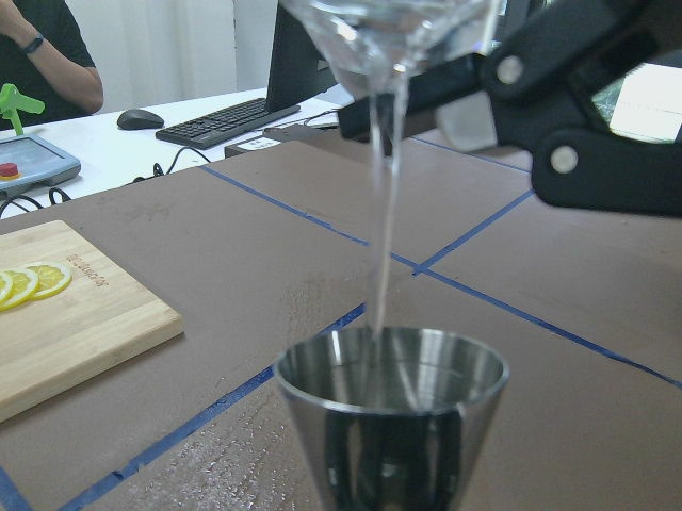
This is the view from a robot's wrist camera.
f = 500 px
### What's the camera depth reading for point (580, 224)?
66.8 cm

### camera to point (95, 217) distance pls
58.6 cm

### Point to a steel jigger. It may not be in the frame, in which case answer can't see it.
(392, 414)

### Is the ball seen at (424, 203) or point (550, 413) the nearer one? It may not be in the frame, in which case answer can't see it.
can't see it

